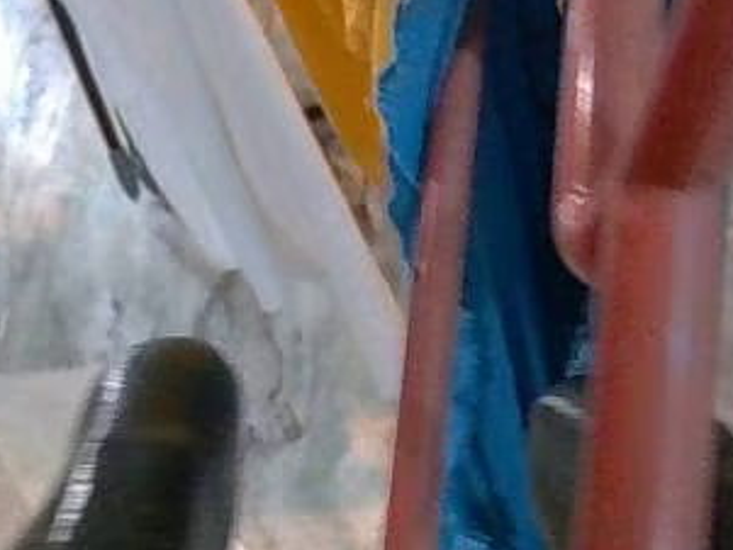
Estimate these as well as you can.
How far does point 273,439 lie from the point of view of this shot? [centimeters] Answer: 101.8 cm
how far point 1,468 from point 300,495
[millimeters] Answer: 345 mm
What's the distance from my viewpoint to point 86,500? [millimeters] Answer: 71 mm
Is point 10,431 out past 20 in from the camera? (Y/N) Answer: Y
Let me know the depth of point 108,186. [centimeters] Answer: 131.4 cm
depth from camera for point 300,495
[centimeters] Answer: 97.4 cm
